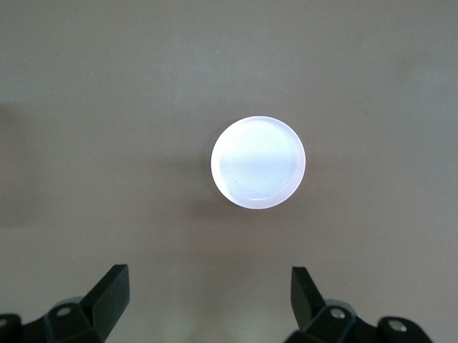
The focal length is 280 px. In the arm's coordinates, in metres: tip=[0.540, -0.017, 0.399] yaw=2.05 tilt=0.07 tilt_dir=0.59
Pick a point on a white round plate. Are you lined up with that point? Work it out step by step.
White round plate: at (258, 155)
Where the gripper would land: (221, 165)
Error right in the picture ~ 0.074 m
Error up in the picture ~ 0.020 m
Picture right, in the arm's axes = (cos(yaw), sin(yaw)) = (cos(2.05), sin(2.05)) = (-0.461, 0.887)
Picture up, in the arm's axes = (-sin(yaw), cos(yaw)) = (-0.887, -0.461)
Move = error right * picture right + error up * picture up = 0.074 * (-0.461, 0.887) + 0.020 * (-0.887, -0.461) = (-0.052, 0.056) m
Goal = tip + move = (0.540, -0.017) + (-0.052, 0.056) = (0.488, 0.039) m
Distance to move = sqrt((-0.052)**2 + 0.056**2) = 0.076 m
Lined up (within 0.02 m)? 0.076 >= 0.02, so no
